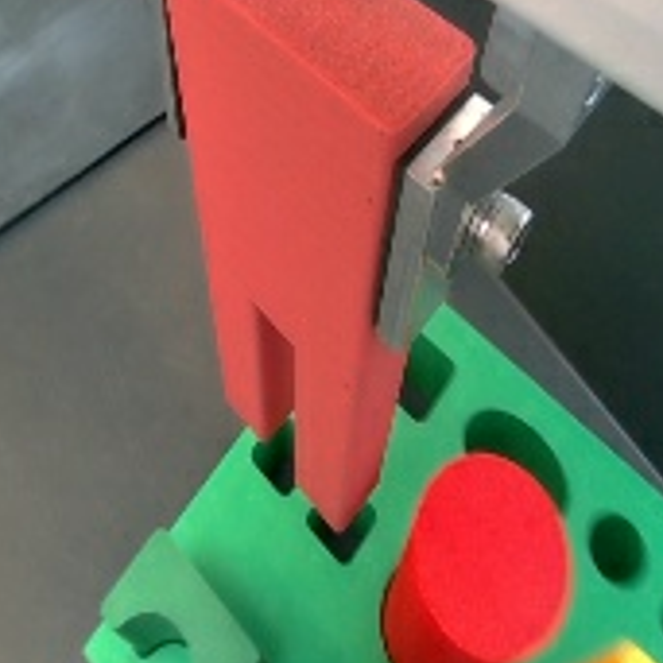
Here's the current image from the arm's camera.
[request] how far away is point (606, 354) from the camera in this shot
[millimetres] Just the number.
[reply] 375
[request] Measure how far point (428, 335) and point (385, 203) are from each other. [millimetres] Just the number.
[reply] 236
[request] Between point (420, 350) and point (385, 203), which is further from where the shot was taken?
[reply] point (420, 350)
[request] between point (385, 374) and point (548, 536) which is further from camera
[reply] point (548, 536)
[request] From the camera, how far is point (347, 242) (millimetres)? Just the number.
[reply] 128
[request] Say the depth of point (428, 335). [millimetres] Just the number.
[reply] 346
[request] How far are point (606, 354) and point (347, 242) from each other (millimetres)? Just the number.
[reply] 294
